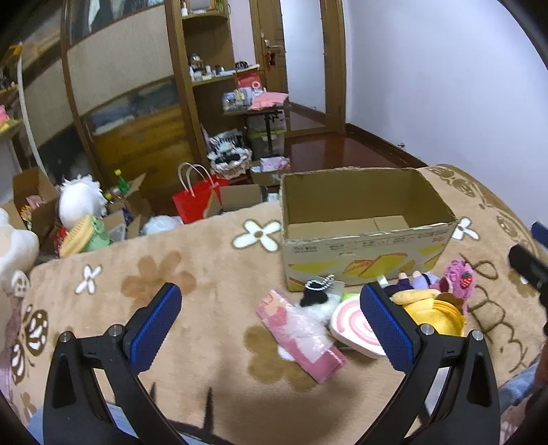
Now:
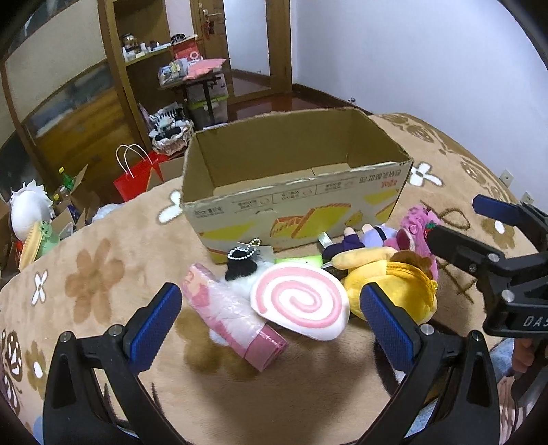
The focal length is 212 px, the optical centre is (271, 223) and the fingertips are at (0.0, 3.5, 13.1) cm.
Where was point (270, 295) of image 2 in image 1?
[348, 321]
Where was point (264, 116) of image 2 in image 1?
[343, 169]
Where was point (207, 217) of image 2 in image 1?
[301, 253]
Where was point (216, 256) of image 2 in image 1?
[294, 285]
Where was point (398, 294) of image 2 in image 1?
[438, 324]
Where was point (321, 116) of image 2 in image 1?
[388, 175]
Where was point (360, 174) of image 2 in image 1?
[419, 232]
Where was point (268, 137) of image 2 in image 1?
[344, 188]
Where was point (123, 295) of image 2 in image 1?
[192, 306]
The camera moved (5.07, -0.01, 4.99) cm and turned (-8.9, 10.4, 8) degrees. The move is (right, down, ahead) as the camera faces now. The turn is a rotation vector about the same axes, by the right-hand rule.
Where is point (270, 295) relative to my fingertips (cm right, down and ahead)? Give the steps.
In image 1: (348, 321)
Lens distortion: too large to triangulate
Depth by eye ≈ 15.4 cm
Right of the camera ≈ 0.0 cm
Down from the camera ≈ 5.5 cm
Offset = (right, down, depth) − fingertips = (0.0, 5.5, 15.4) − (0.0, 3.5, 13.1) = (0.0, 2.0, 2.3) cm
Would the fingertips close on that exact spot? no
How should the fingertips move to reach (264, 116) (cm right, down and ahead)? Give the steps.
In image 1: (343, 169)
Lens distortion: too large to triangulate
Depth by eye ≈ 25.6 cm
Right of the camera ≈ -0.9 cm
Down from the camera ≈ -14.3 cm
Offset = (right, down, depth) − fingertips = (-0.9, -14.3, 25.6) − (0.0, 3.5, 13.1) = (-0.9, -17.8, 12.5) cm
Would the fingertips close on that exact spot? no
